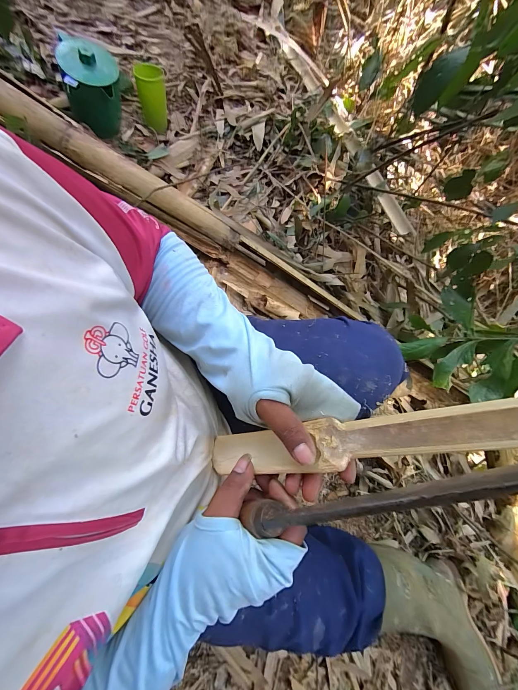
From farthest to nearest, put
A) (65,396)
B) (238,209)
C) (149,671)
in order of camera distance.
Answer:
1. (238,209)
2. (149,671)
3. (65,396)

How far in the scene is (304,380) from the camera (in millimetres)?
245

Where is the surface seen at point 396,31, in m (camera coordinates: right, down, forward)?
(0.846, -1.932, 1.718)

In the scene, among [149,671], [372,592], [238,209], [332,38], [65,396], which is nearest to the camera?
[65,396]

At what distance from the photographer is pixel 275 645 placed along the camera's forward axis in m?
0.422

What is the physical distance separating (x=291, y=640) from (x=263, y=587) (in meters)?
0.335

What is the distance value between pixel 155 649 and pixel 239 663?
46.4cm

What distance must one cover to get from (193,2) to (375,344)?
6.792ft

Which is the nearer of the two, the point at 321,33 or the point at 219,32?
the point at 219,32

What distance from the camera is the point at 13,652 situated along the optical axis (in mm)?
145

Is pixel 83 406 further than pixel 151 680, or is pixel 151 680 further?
pixel 151 680

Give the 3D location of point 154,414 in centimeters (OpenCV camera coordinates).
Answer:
(-8.5, 5.6, 22.5)

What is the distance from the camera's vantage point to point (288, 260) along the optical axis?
0.733 metres

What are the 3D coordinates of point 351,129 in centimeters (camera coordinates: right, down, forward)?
(31.1, -72.5, 94.0)

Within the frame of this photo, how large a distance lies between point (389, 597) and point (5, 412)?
703mm

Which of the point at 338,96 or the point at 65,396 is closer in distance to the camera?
the point at 65,396

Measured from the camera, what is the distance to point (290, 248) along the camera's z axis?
0.763 m

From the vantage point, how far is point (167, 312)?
31.5 centimetres

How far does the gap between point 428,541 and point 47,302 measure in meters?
0.914

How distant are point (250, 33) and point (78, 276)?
1886 millimetres

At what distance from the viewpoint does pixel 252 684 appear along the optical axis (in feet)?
1.659

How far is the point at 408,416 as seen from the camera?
8.33 inches

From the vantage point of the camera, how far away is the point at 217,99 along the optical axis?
902 millimetres
